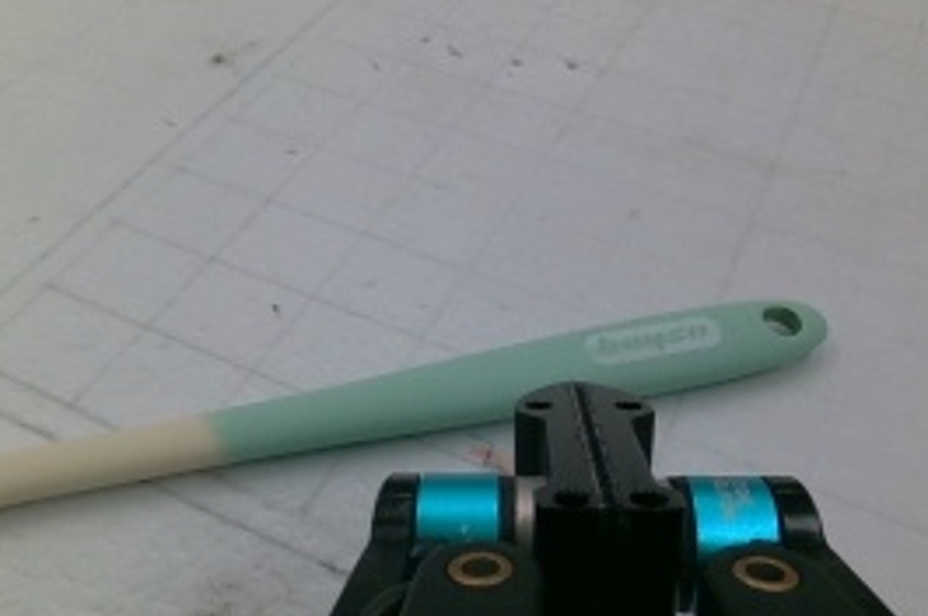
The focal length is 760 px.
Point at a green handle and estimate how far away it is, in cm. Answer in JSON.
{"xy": [667, 351], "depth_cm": 13.2}
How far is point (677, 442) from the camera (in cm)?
13.0
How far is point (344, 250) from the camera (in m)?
0.16
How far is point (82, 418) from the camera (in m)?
0.13
